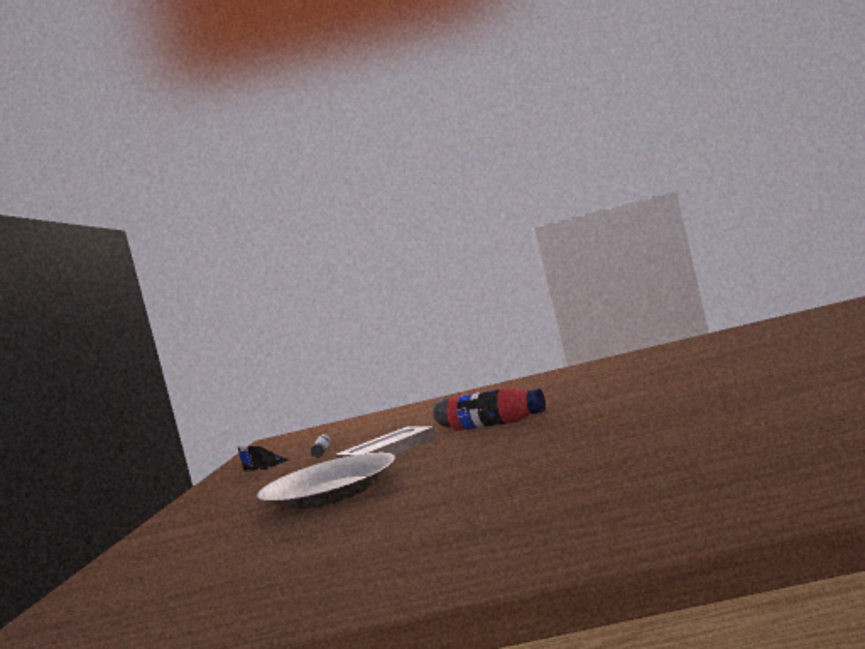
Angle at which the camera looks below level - 3°
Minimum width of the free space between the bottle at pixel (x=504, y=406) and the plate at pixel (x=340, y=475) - 135 millimeters
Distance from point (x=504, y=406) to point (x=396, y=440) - 142 millimeters
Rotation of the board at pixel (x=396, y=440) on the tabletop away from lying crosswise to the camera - 38°
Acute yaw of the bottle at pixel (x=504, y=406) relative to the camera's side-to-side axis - 28°
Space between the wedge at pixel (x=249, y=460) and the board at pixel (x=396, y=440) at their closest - 152 millimeters
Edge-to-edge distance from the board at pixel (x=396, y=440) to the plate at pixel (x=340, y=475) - 19 millimeters
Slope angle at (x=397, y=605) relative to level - 0°
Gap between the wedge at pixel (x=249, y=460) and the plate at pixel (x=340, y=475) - 189 millimeters
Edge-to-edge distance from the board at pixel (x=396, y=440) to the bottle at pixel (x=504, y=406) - 21 millimeters
